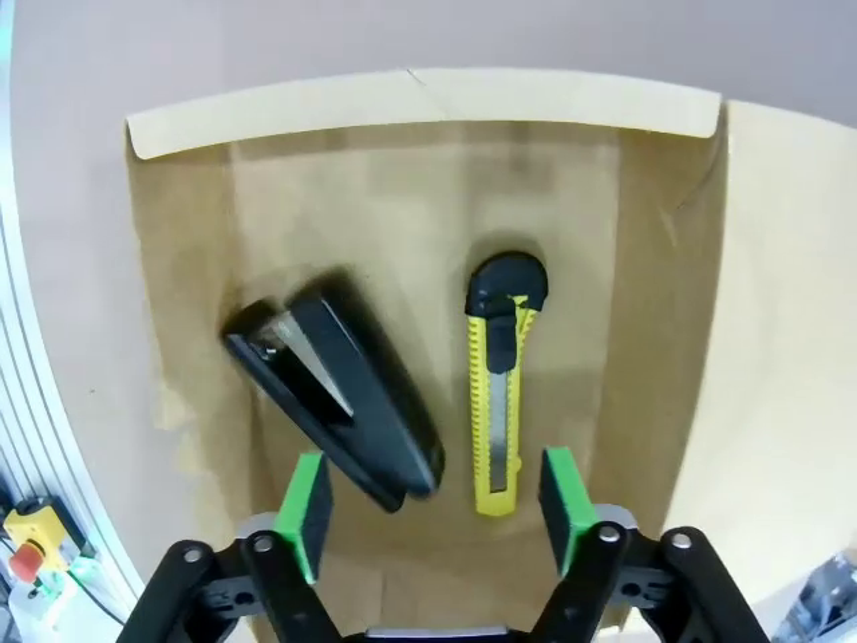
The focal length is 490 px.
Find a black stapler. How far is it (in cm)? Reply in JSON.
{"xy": [319, 355], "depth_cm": 19.6}
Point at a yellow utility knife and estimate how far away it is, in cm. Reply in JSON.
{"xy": [506, 291], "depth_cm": 20.9}
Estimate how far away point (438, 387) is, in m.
0.239
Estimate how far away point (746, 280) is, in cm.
13.4
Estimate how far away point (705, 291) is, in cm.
14.3
